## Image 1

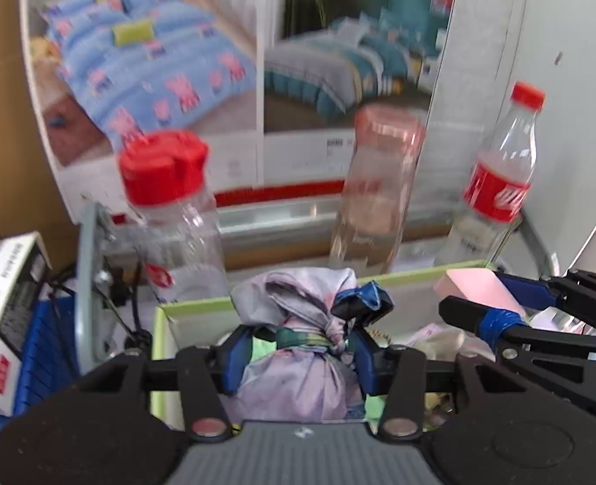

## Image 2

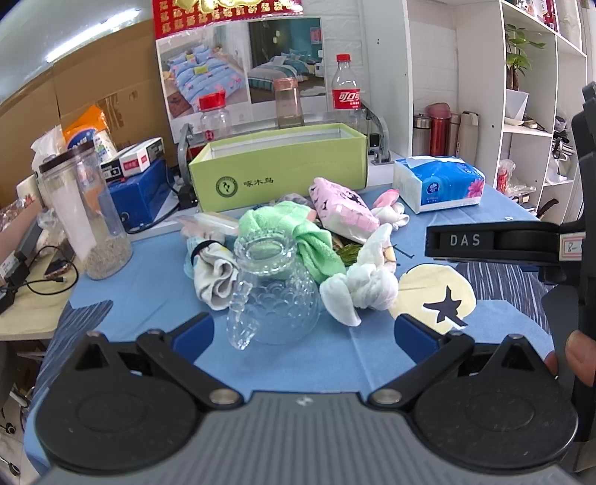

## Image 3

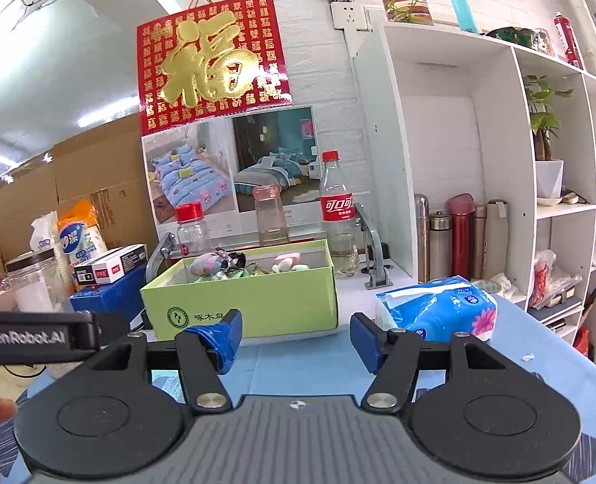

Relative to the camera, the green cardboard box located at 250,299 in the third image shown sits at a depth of 36.4 cm.
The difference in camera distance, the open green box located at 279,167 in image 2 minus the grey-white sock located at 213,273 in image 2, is 12.1 cm.
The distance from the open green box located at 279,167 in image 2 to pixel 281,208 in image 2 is 13.7 cm.
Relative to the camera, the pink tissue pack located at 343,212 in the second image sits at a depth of 31.0 cm.
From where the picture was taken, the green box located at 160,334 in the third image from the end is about 19.5 cm away.
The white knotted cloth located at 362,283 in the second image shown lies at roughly 23.6 cm from the camera.
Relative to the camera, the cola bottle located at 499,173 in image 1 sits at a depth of 23.8 cm.
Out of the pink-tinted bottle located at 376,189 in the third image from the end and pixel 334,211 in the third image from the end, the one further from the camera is pixel 334,211 in the third image from the end.
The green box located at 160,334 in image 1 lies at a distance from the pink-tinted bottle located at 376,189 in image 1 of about 18.4 cm.
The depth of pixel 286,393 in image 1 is 11.1 cm.
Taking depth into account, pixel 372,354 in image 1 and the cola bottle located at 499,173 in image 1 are 22.1 cm apart.
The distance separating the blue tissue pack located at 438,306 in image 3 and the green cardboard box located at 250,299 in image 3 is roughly 22.7 cm.
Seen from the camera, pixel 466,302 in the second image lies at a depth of 24.9 cm.
